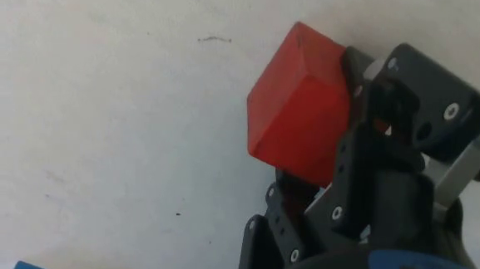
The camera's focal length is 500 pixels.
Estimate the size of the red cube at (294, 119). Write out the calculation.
Real size ≈ 6.7 cm
Opposite edges: (280, 168), (321, 34)
Size in the image = √((321 - 280)² + (168 - 34)²) = 140 px
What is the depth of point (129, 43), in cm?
24.7
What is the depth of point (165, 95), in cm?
26.6
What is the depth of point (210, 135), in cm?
28.4
